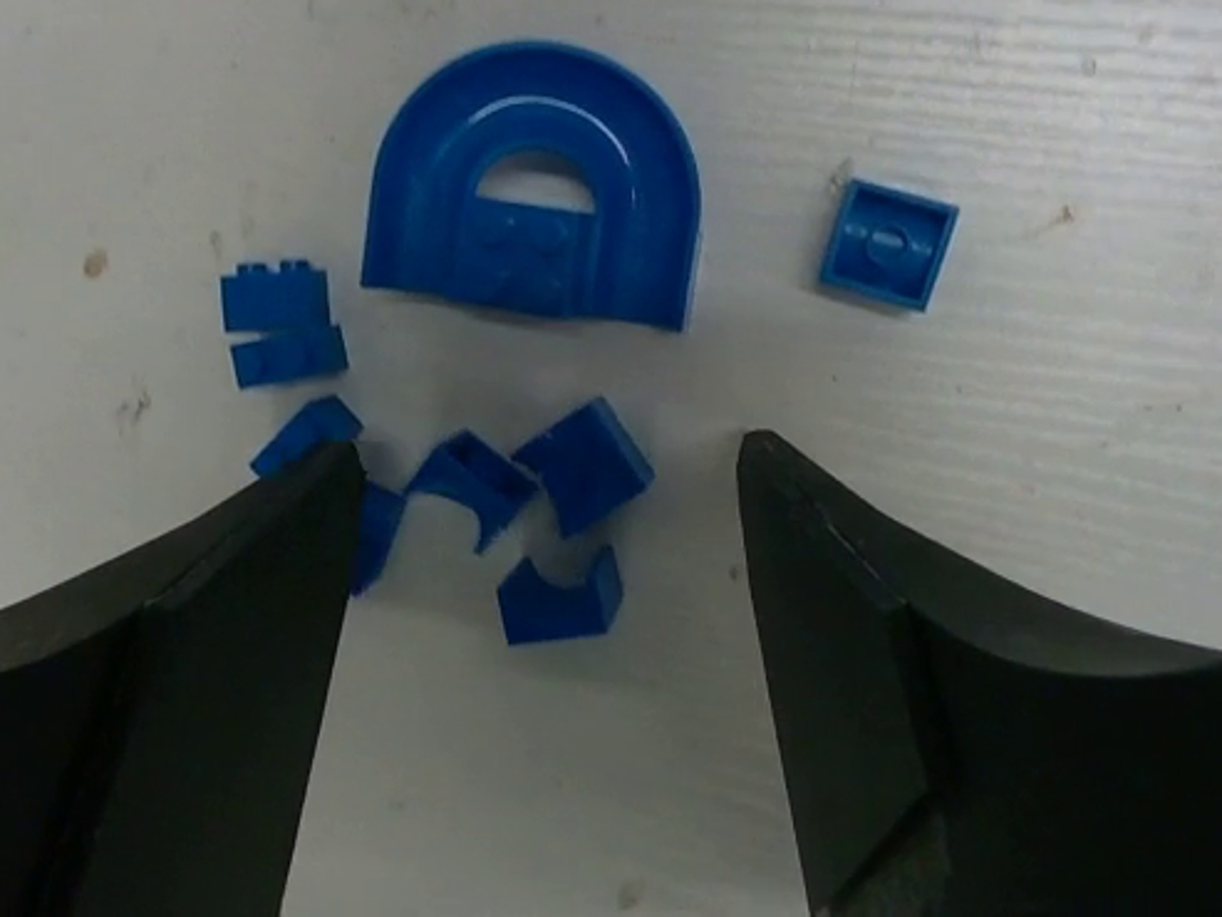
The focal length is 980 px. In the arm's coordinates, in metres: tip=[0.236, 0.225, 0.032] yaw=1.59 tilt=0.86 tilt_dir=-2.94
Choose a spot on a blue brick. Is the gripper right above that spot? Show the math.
Blue brick: pixel (586, 459)
Spot straight below the gripper: (557, 450)
Error right in the picture ≈ 0.005 m
Error up in the picture ≈ -0.001 m
Picture right, in the arm's axes = (cos(yaw), sin(yaw)) = (cos(1.59), sin(1.59)) = (-0.019, 1.000)
Picture up, in the arm's axes = (-sin(yaw), cos(yaw)) = (-1.000, -0.019)
Move = error right × picture right + error up × picture up = 0.005 × (-0.019, 1.000) + (-0.001) × (-1.000, -0.019) = (0.001, 0.005) m
Target = tip + move = (0.236, 0.225) + (0.001, 0.005) = (0.237, 0.230) m
Distance to move = √(0.001² + 0.005²) = 0.005 m
Lined up (within 0.02 m)? 0.005 < 0.02, so yes
